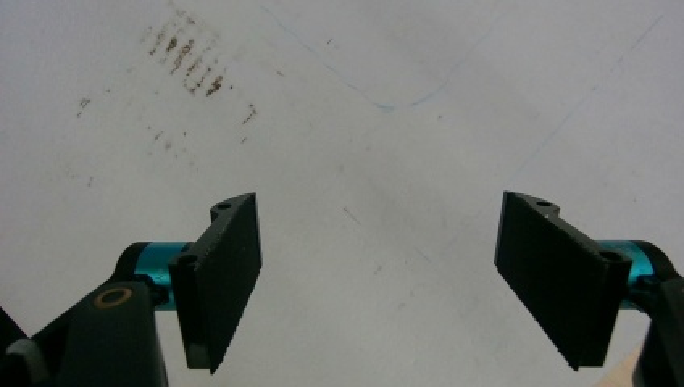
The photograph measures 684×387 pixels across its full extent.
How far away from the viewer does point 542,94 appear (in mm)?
219

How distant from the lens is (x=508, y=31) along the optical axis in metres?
0.22

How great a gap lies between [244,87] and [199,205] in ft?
0.29

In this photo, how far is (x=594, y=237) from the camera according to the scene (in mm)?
216

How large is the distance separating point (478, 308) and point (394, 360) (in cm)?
6.4

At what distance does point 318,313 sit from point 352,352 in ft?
0.11

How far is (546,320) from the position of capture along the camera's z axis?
0.08 meters

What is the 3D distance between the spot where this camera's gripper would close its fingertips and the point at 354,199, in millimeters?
121

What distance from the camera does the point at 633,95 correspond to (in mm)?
213

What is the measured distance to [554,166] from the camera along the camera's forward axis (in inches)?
8.60

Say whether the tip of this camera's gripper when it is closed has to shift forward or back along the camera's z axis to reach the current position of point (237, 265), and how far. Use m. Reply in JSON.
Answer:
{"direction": "back", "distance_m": 0.026}

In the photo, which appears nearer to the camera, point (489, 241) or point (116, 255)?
point (489, 241)

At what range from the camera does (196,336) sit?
68 mm

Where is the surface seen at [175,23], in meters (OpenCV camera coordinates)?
(-0.119, -0.122, 0.250)

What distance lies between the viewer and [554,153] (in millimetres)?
219

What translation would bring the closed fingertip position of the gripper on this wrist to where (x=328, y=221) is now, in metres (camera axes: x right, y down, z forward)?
(-0.018, 0.013, 0.124)

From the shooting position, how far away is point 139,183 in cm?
25.4

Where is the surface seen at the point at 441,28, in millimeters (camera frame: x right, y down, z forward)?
(65, -107, 226)

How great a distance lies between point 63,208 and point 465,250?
0.29 m

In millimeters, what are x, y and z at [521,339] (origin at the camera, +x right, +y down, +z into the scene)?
(114, 93, 221)

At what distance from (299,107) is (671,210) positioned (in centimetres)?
24.0

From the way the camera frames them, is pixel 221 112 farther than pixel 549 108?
Yes

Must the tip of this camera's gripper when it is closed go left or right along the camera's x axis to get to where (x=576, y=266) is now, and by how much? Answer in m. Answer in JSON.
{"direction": "right", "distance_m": 0.040}

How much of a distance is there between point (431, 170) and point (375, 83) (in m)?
0.07
